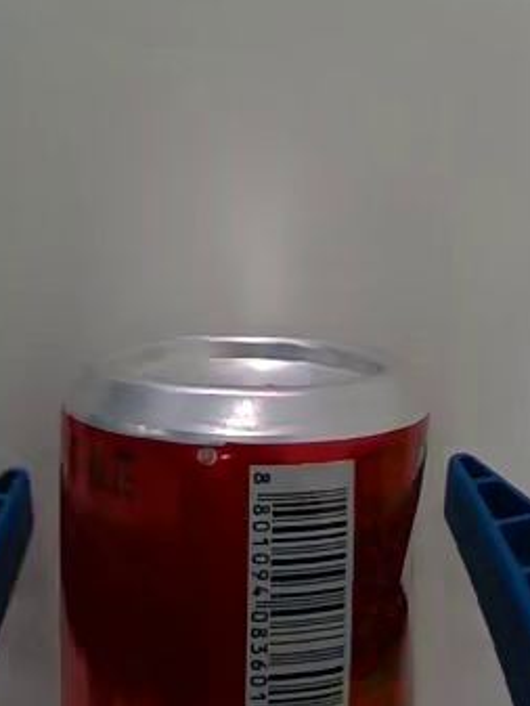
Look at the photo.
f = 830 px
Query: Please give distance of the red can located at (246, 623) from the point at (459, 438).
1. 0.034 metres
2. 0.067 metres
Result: 2. 0.067 metres
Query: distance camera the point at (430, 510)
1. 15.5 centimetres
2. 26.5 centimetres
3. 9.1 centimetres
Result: 1. 15.5 centimetres
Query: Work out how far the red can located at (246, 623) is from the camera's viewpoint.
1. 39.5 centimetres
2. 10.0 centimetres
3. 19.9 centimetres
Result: 2. 10.0 centimetres
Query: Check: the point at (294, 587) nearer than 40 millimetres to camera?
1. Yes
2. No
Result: 2. No
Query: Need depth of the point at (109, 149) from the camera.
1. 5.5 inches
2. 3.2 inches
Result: 1. 5.5 inches
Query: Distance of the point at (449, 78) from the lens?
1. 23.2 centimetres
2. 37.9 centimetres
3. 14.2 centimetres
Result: 3. 14.2 centimetres
